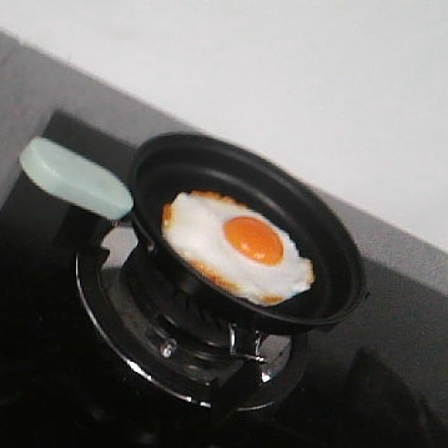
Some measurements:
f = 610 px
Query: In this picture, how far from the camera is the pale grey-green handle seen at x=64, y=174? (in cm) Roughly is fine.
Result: 28 centimeters.
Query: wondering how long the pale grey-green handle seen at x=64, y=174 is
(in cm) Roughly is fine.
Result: Probably 6 centimeters.
